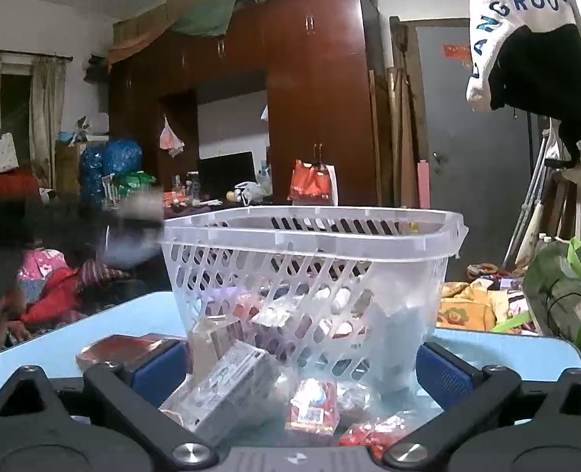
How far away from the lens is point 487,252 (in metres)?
2.380

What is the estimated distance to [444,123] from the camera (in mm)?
2395

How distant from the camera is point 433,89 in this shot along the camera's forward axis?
93.81 inches

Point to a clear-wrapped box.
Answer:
(228,382)

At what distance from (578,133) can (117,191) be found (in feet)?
10.761

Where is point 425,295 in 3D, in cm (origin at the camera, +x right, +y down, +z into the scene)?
(9.6, 4.1, 24.9)

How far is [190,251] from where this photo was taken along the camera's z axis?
323mm

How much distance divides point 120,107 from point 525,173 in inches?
145.77

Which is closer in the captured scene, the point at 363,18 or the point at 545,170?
the point at 545,170

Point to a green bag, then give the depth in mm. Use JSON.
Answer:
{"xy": [574, 293], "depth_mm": 732}

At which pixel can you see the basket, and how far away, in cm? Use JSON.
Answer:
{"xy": [307, 273], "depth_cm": 26.4}

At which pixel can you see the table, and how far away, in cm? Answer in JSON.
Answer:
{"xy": [505, 352], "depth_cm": 30.5}

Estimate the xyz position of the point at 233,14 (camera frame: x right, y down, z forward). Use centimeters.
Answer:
(-47.6, -182.2, 263.3)

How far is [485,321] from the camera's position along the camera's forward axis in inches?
31.70

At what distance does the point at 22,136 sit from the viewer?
9.547 feet

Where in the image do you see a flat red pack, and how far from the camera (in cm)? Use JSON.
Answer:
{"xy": [124, 350], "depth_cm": 25.0}

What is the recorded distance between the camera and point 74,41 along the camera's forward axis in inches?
127.41

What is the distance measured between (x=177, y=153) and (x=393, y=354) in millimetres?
3437

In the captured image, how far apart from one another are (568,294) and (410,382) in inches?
30.80

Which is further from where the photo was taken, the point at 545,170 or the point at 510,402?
the point at 545,170

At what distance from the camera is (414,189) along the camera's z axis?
260.6 cm

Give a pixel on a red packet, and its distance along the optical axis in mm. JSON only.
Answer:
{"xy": [311, 407], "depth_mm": 172}

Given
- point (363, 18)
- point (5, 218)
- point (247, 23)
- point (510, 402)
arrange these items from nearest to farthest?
point (510, 402) → point (5, 218) → point (363, 18) → point (247, 23)
